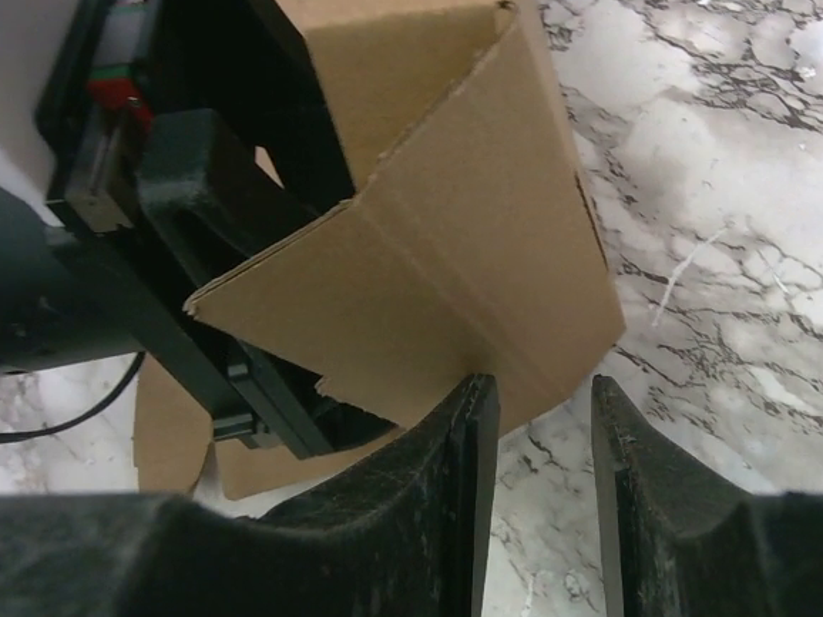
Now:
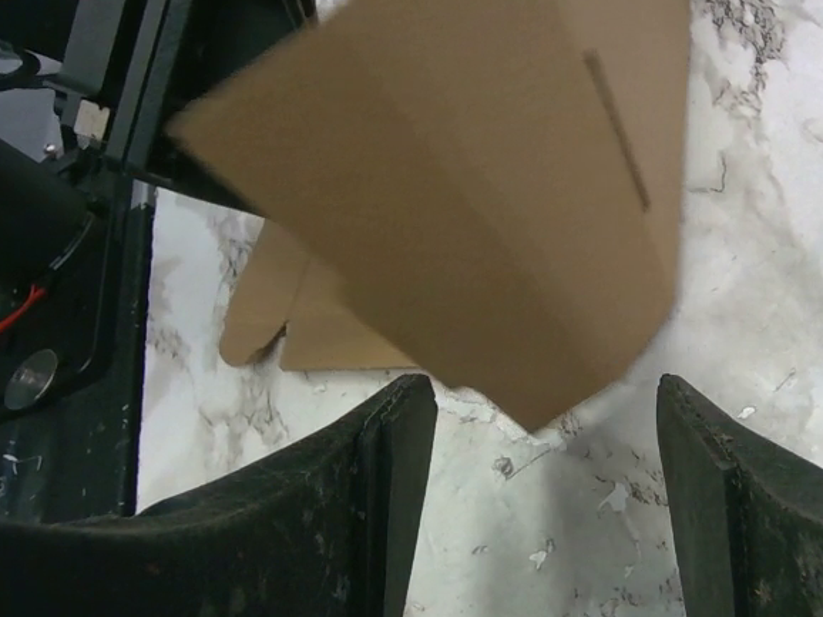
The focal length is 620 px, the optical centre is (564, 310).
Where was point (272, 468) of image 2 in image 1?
on the gripper
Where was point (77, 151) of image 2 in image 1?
out of view
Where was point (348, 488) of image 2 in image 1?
on the gripper
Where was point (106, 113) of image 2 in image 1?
moved
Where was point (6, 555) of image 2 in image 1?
on the gripper
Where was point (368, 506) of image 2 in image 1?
on the gripper
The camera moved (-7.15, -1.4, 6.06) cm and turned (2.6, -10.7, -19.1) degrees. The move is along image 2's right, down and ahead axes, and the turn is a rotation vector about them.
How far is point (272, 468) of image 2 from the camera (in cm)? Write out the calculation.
Match in image 1: it moves with the camera, so can't triangulate
Estimated depth ~ 8.9 cm
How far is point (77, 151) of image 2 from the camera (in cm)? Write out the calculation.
Match in image 1: out of view, so can't triangulate
Estimated depth ~ 37.2 cm
